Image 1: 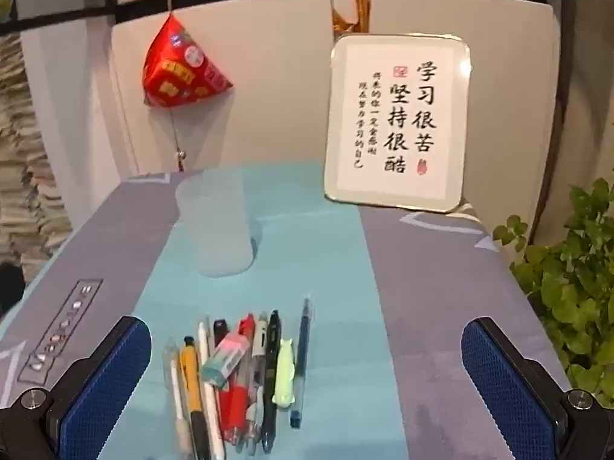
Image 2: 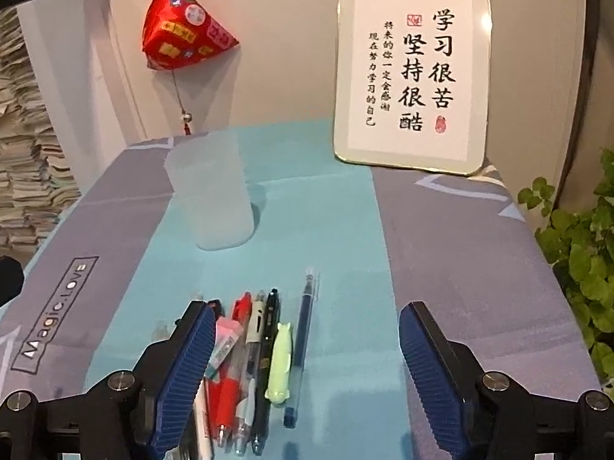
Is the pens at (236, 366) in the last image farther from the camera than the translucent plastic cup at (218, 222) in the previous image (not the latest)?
no
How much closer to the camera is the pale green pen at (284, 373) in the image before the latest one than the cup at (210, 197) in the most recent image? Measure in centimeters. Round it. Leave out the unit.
7
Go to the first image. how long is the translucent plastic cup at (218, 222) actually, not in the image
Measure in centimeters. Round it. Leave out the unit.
12
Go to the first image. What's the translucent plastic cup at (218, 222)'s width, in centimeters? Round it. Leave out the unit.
7
